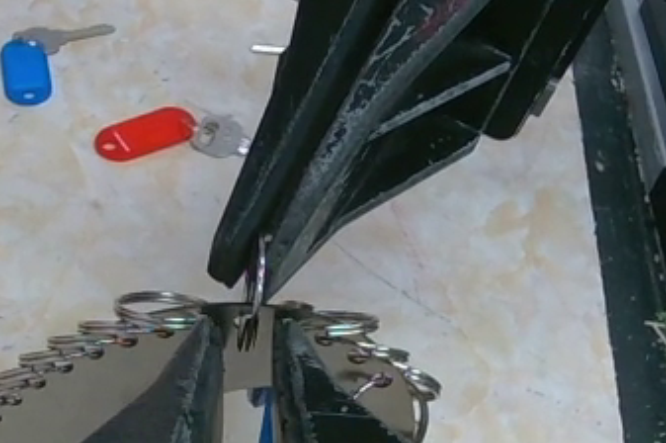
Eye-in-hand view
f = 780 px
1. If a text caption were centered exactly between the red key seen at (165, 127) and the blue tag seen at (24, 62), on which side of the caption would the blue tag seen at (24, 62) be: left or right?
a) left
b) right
a
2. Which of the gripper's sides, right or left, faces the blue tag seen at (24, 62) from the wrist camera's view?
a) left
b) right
a
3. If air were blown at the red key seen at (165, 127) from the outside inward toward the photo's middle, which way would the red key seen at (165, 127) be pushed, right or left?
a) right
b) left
a
